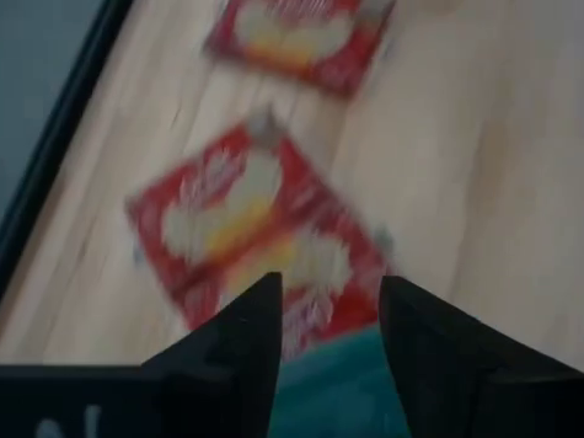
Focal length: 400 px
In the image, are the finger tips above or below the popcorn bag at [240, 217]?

below

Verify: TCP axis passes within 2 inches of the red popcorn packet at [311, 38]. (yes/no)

no

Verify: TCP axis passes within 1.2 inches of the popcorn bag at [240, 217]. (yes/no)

no

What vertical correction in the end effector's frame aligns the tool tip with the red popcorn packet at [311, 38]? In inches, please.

up: 3.6 inches

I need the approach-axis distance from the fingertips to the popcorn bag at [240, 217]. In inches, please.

~8.1 inches

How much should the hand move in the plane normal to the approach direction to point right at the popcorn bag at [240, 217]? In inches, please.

left: 2.4 inches; down: 1.8 inches

